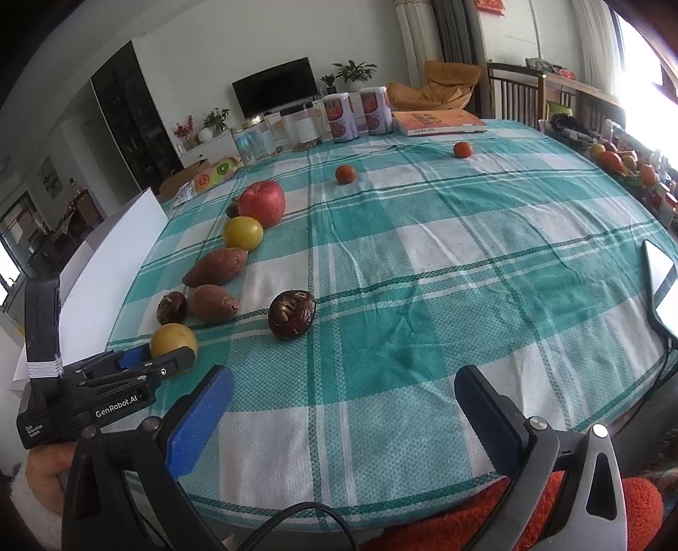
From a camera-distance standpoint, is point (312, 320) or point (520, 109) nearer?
point (312, 320)

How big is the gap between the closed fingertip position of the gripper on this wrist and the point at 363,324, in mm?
80

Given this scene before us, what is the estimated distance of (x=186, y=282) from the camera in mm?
284

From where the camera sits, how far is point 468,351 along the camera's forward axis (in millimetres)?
171

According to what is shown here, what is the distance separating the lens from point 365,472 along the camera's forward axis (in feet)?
0.44

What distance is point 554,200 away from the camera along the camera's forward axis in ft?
0.86

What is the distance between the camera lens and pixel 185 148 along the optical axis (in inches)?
94.08

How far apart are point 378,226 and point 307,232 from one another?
8.6 centimetres

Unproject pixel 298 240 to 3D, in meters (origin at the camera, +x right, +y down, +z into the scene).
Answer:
(-0.053, -0.062, 0.307)

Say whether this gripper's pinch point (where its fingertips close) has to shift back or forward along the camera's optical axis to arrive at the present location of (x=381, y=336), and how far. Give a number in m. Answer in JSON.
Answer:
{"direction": "forward", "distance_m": 0.067}

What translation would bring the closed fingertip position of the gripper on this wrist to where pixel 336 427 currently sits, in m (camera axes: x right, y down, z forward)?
(-0.005, 0.053, 0.027)

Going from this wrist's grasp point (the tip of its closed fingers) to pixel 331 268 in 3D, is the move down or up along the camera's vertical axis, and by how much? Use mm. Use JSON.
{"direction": "up", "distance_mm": 60}

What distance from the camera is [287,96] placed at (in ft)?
7.18

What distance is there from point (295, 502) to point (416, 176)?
41.0 centimetres

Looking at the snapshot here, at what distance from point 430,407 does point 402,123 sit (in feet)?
1.90

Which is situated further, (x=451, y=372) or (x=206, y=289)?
(x=206, y=289)

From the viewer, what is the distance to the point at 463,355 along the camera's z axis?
17.0cm

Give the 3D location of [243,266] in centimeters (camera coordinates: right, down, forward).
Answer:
(-11.4, -2.9, 28.2)

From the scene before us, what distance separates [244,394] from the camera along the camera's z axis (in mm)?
185

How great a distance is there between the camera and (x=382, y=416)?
15.5 cm

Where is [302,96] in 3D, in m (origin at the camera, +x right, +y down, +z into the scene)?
(-0.433, -2.098, 2.213)

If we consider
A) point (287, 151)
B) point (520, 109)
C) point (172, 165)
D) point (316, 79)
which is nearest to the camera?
point (287, 151)

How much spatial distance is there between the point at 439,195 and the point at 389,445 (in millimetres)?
297

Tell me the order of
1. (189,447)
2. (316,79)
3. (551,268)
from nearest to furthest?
1. (189,447)
2. (551,268)
3. (316,79)

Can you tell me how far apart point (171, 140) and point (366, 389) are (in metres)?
3.41

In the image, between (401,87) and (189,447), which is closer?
(189,447)

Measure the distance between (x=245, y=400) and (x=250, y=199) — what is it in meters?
0.24
